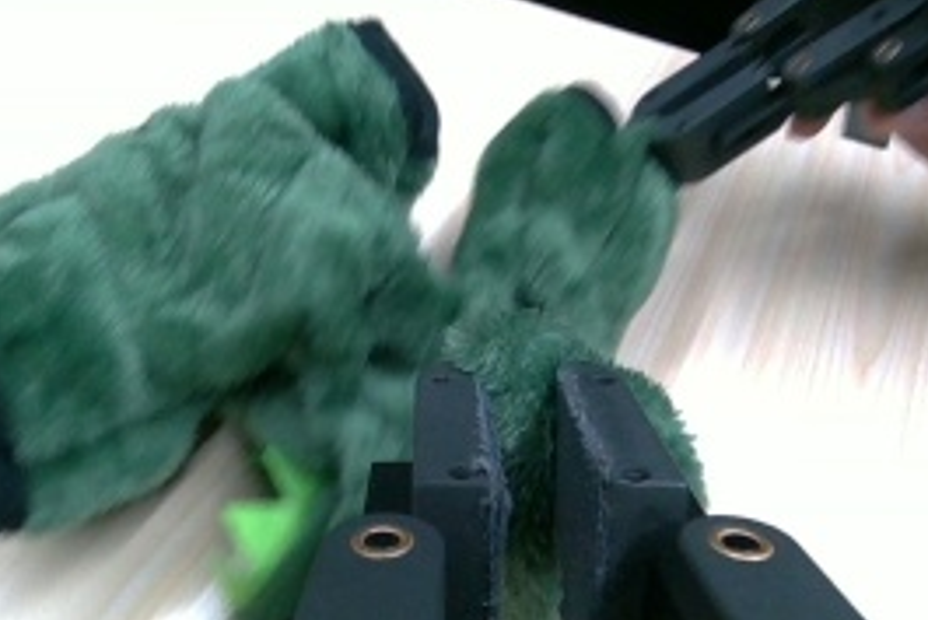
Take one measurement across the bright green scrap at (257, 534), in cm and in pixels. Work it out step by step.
Real size ~ 3.6 cm
Opposite edges: (224, 586), (301, 469)
Apparent size = sqrt((301 - 224)**2 + (586 - 469)**2) = 140 px
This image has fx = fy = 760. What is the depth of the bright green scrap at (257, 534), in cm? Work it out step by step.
Depth = focal length * real size / apparent size = 760 * 3.6 / 140 = 19.5 cm
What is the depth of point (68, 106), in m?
0.326
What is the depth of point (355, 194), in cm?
18.6
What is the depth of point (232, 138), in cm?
18.2
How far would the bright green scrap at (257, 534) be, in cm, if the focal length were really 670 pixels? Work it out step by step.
Depth = focal length * real size / apparent size = 670 * 3.6 / 140 = 17.2 cm
